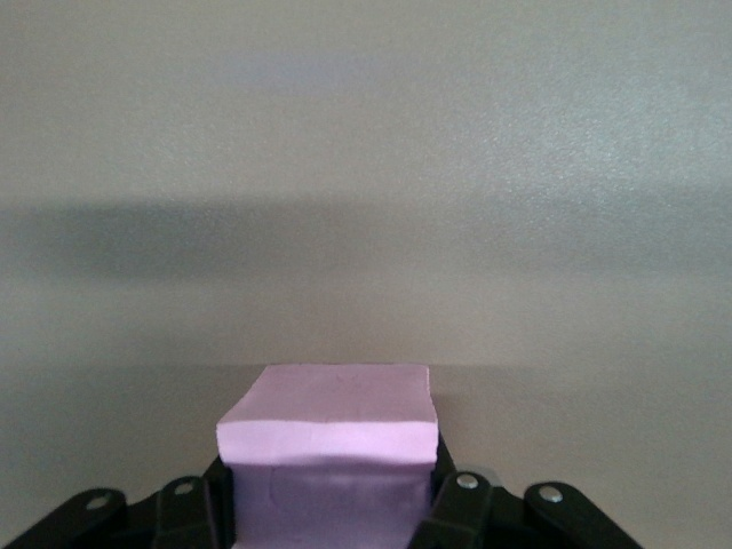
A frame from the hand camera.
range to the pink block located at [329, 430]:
4.6 in
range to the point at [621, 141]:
6.1 in
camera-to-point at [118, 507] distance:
4.1 in
